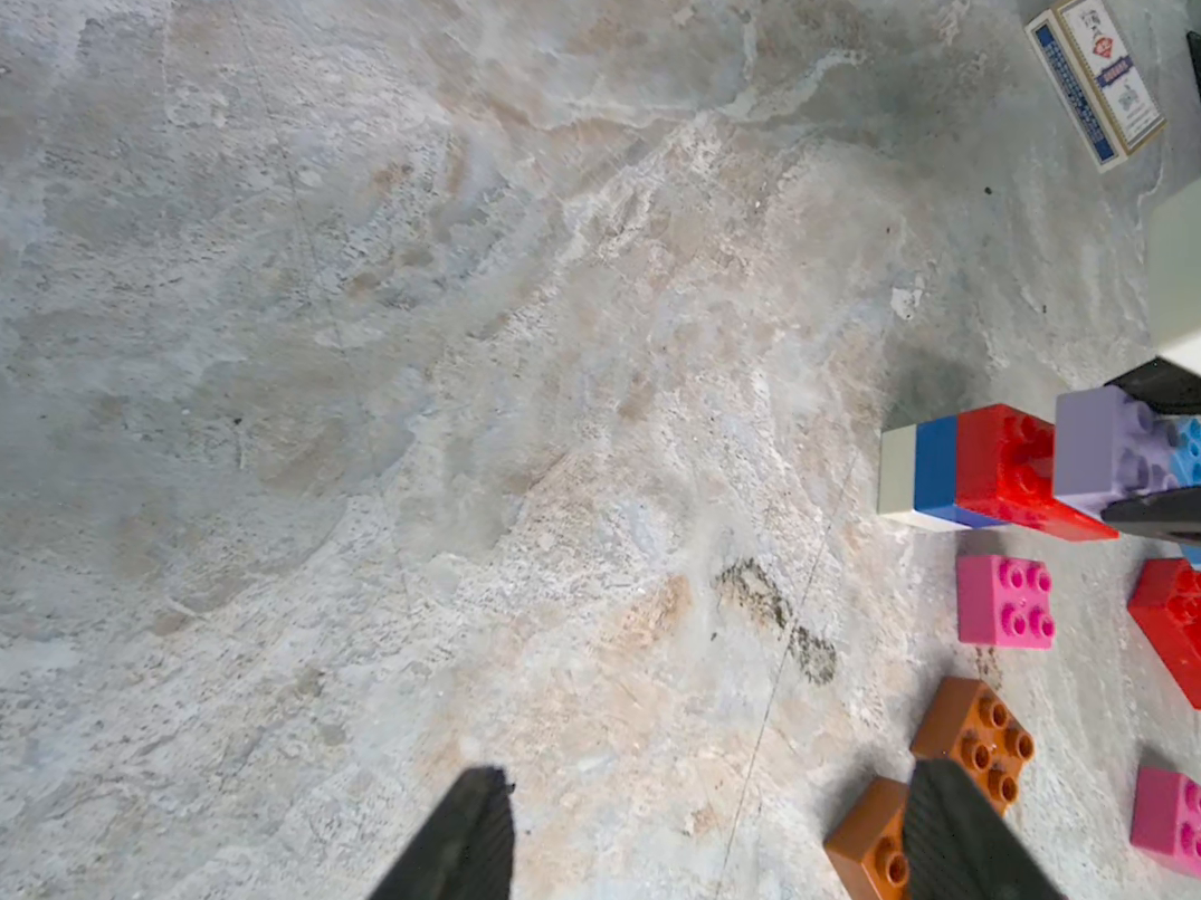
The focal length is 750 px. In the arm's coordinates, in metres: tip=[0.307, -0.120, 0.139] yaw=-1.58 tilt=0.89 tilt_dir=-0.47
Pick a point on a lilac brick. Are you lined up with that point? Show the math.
Lilac brick: at (1111, 447)
Spot straight below the gripper: (469, 701)
Gap right in the picture ≈ 0.170 m
Gap up in the picture ≈ 0.067 m
Picture right, in the arm's axes = (cos(yaw), sin(yaw)) = (cos(-1.58), sin(-1.58)) = (-0.009, -1.000)
Picture up, in the arm's axes = (-sin(yaw), cos(yaw)) = (1.000, -0.009)
Move = gap right × picture right + gap up × picture up = 0.170 × (-0.009, -1.000) + 0.067 × (1.000, -0.009) = (0.065, -0.171) m
New position = tip + move = (0.307, -0.120) + (0.065, -0.171) = (0.372, -0.291) m
Length of the move = √(0.065² + (-0.171)²) = 0.183 m
Lined up (within 0.02 m)? 0.183 ≥ 0.02, so no
